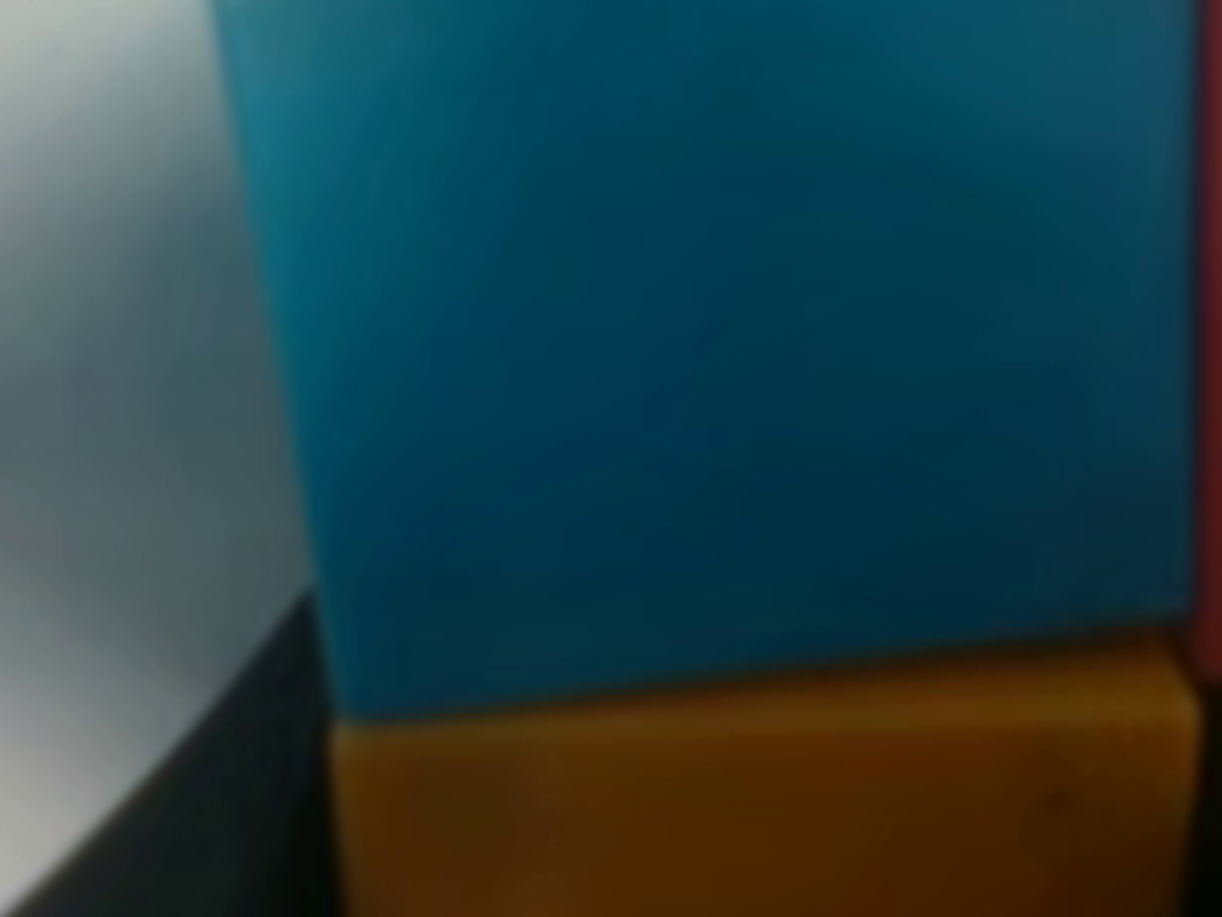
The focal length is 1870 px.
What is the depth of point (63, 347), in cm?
12.3
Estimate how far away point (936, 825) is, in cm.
10.4
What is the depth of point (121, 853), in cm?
10.0
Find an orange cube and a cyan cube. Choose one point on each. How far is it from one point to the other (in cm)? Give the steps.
Orange cube: at (1001, 785), depth ≈ 10.4 cm
Cyan cube: at (708, 66), depth ≈ 8.9 cm
Difference in the image plane ≈ 4.2 cm
Depth difference = 10.4 − 8.9 = 1.5 cm
Total distance = √(difference in the image plane² + depth difference²) = √(4.2² + 1.5²) = 4.5 cm
